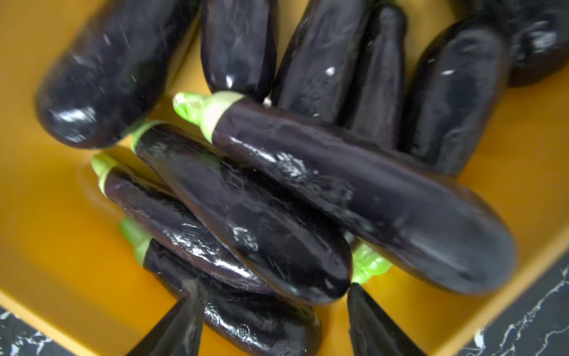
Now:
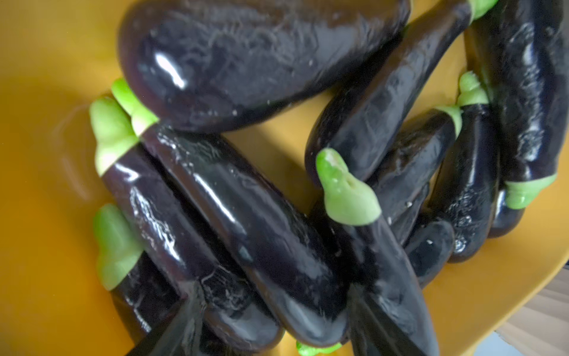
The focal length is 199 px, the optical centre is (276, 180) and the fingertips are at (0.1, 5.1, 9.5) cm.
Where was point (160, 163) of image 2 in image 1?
[128, 174]
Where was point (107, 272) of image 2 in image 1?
[138, 255]
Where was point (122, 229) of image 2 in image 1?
[135, 226]
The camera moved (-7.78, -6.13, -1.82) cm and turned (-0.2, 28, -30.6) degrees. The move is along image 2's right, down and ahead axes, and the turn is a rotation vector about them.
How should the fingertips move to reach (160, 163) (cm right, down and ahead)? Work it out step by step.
In image 1: (128, 174)
Lens distortion: small
Without the rotation = (128, 174) rotated by (0.2, -28, 30.6) degrees = (-78, -5)
Parallax in x = -78 - 160 = -238 px
Pixels from centre = -78 - 276 = -354 px
Depth = (focal length * move right - pixels from centre * move ahead) / parallax = (199 * (-7.78) - (-354) * (-1.82)) / (-238) = (-1548.22 - 644.28) / (-238) = -2192.5 / (-238) = 9.2 cm
Right of the camera = (x - centre x) * depth / focal length = (160 - 276) * 9.2 / 199 = -5.4 cm
Down from the camera = (y - centre y) * depth / focal length = (163 - 180) * 9.2 / 199 = -0.8 cm
From the fingertips = (right, down, depth) - fingertips = (-5.4, -0.8, 9.2) - (0.1, 5.1, 9.5) = (-5.5, -5.9, -0.3) cm
Between the fingers? no
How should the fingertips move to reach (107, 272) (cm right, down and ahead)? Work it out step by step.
In image 1: (138, 255)
Lens distortion: small
Without the rotation = (138, 255) rotated by (0.2, -28, 30.6) degrees = (-157, 127)
Parallax in x = -157 - 107 = -264 px
Pixels from centre = -157 - 276 = -433 px
Depth = (focal length * move right - pixels from centre * move ahead) / parallax = (199 * (-7.78) - (-433) * (-1.82)) / (-264) = (-1548.22 - 788.06) / (-264) = -2336.28 / (-264) = 8.8 cm
Right of the camera ≈ -7.4 cm
Down from the camera ≈ 3.8 cm
From the fingertips = (right, down, depth) - fingertips = (-7.4, 3.8, 8.8) - (0.1, 5.1, 9.5) = (-7.5, -1.3, -0.7) cm
Between the fingers? no
